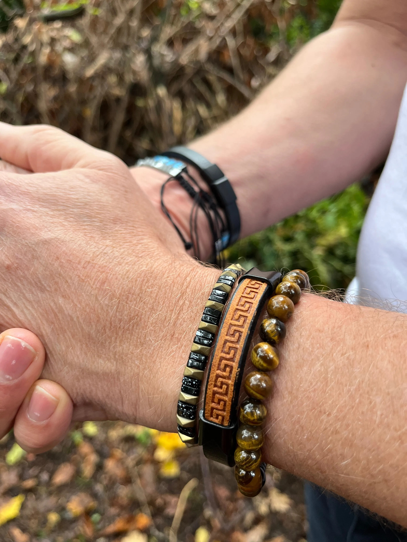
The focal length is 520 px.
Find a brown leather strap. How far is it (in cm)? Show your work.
Pixel: (231, 365)
Endpoints: (208, 457), (254, 267)
Apparent size = sqrt((254 - 208)^2 + (457 - 267)^2) = 195 px
Real size ≈ 6.7 cm
Distance = focal length * real size / apparent size = 520 * 6.7 / 195 = 17.9 cm
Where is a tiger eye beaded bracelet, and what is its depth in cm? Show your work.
Pixel: (263, 383)
Endpoints: (239, 490), (288, 272)
Apparent size = sqrt((288 - 239)^2 + (490 - 272)^2) = 223 px
Real size ≈ 7.5 cm
Distance = focal length * real size / apparent size = 520 * 7.5 / 223 = 17.5 cm
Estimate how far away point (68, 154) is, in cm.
25.4
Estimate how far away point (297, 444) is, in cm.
17.0
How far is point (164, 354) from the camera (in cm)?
19.6
